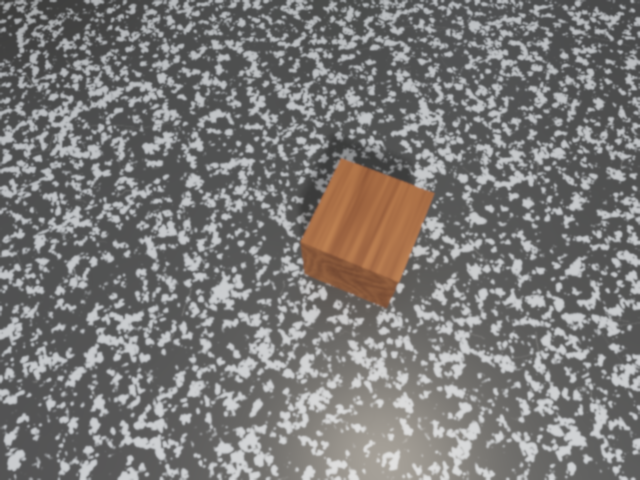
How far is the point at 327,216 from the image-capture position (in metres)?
0.23

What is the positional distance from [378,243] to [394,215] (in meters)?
0.01

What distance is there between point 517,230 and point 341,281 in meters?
0.10

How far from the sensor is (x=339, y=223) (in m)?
0.23

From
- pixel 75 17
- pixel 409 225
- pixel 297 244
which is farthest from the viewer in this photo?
pixel 75 17

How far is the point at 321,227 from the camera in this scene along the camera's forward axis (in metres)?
0.22

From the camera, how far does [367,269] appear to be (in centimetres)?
21.7

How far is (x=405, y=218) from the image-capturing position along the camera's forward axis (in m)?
0.23

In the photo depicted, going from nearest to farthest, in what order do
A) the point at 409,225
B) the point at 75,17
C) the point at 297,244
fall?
the point at 409,225, the point at 297,244, the point at 75,17

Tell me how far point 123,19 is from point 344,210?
0.704 ft

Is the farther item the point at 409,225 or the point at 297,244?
the point at 297,244

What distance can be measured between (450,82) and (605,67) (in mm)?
96

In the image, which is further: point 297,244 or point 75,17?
point 75,17

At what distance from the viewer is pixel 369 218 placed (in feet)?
0.74

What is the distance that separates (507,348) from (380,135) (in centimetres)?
13.5

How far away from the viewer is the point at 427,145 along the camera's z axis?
0.29 m

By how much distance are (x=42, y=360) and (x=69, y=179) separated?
0.10 meters

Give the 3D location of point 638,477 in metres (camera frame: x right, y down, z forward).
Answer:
(0.142, 0.106, 0.228)

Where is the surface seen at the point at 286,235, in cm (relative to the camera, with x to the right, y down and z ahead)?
(-1.8, -0.2, 27.2)

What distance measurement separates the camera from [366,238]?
0.729 ft

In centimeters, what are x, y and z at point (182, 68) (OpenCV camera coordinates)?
(-8.5, -10.6, 31.4)

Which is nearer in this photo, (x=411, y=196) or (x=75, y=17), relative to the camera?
(x=411, y=196)

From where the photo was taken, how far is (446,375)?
245 millimetres
